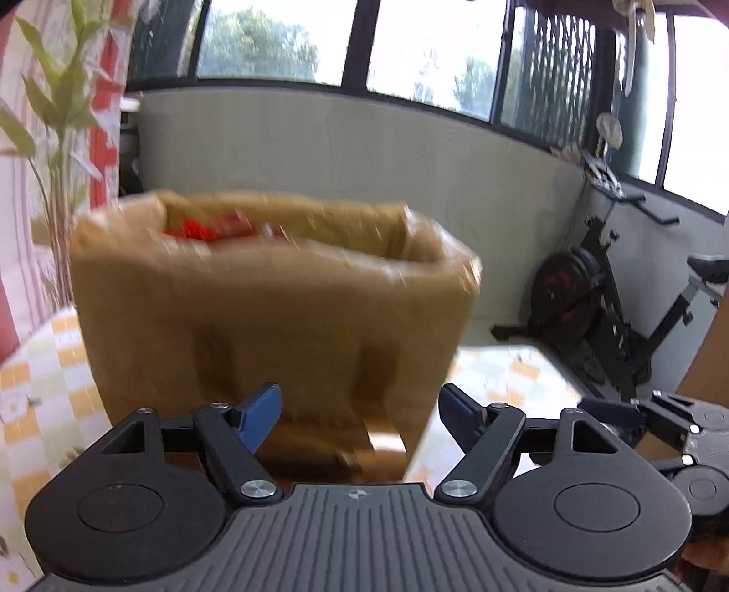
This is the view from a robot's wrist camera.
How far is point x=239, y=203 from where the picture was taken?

Estimated at 35.1cm.

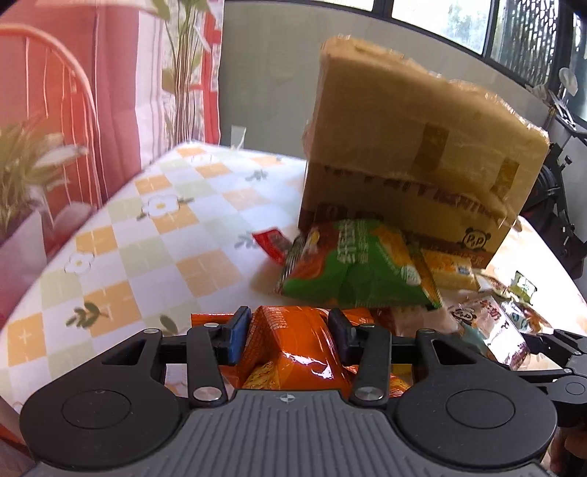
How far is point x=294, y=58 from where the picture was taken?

Estimated at 114.3cm.

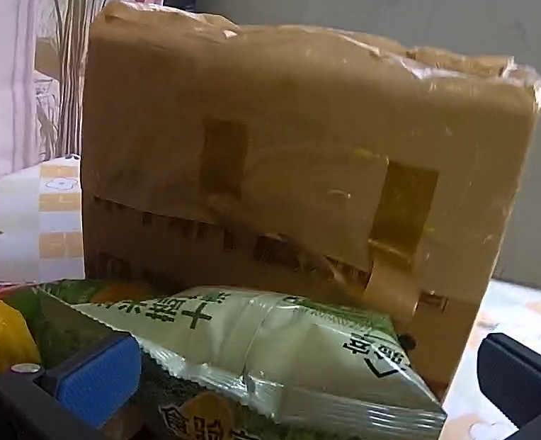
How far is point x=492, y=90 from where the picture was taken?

Estimated at 25.0cm.

